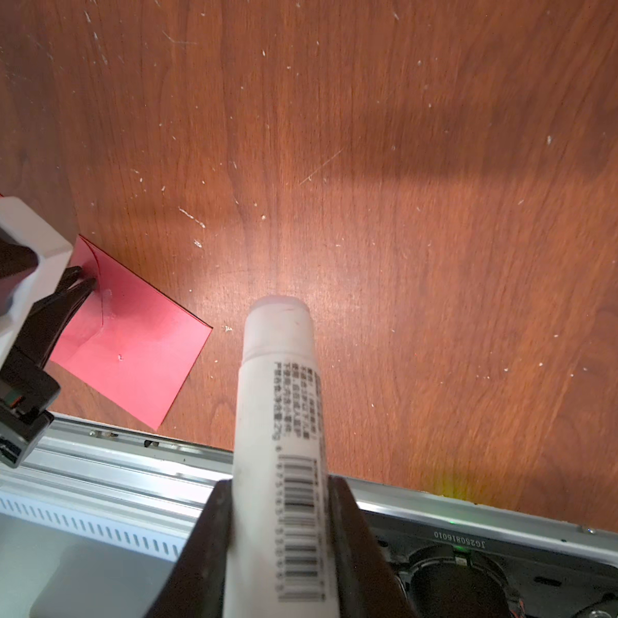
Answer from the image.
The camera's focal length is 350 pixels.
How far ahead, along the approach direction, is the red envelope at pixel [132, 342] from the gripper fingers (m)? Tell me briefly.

That'd be 0.151 m.

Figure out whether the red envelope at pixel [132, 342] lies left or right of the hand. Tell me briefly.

I'd say left.

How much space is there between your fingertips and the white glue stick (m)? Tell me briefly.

0.029 m.

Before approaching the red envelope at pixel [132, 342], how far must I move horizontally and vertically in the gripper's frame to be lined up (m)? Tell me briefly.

Move 0.113 m left and 0.049 m down.

